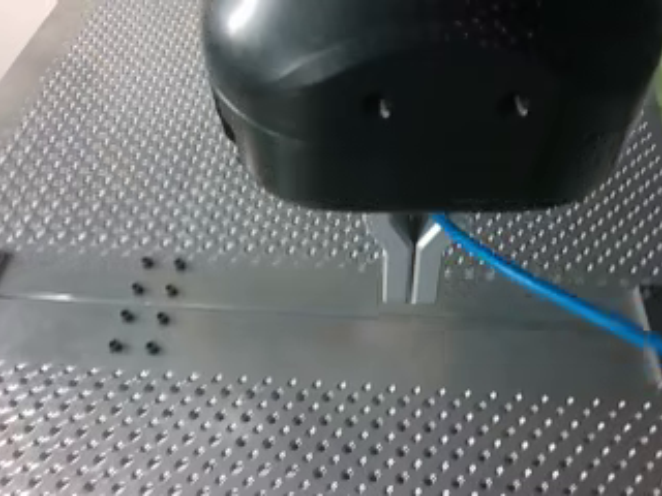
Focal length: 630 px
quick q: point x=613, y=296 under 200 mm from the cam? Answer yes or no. No
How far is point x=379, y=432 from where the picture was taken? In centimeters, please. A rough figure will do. 47 cm
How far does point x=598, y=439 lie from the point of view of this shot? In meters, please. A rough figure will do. 0.46 m
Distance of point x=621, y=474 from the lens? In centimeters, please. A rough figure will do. 44 cm
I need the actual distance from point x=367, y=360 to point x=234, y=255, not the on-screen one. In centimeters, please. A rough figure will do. 17 cm
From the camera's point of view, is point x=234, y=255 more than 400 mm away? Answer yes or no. Yes
